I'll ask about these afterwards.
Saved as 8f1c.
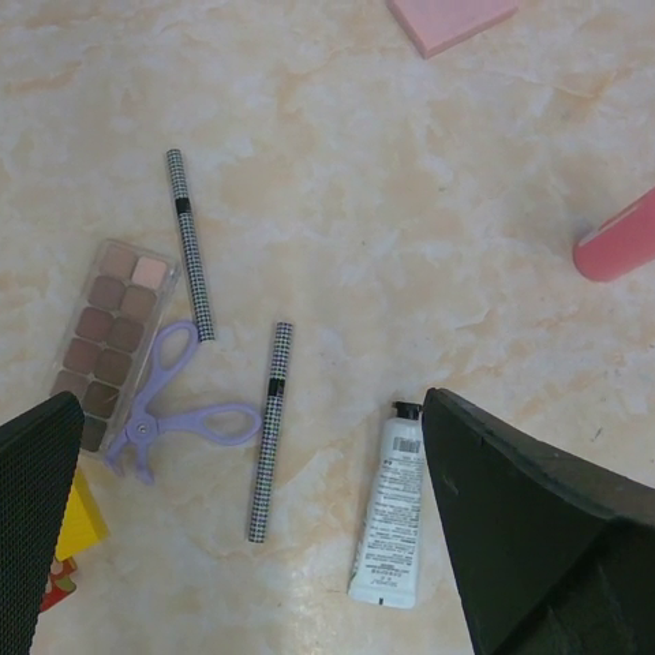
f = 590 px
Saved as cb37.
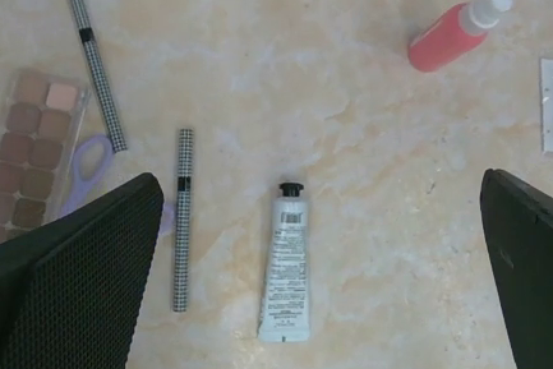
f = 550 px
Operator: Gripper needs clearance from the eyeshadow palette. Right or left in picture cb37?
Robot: right
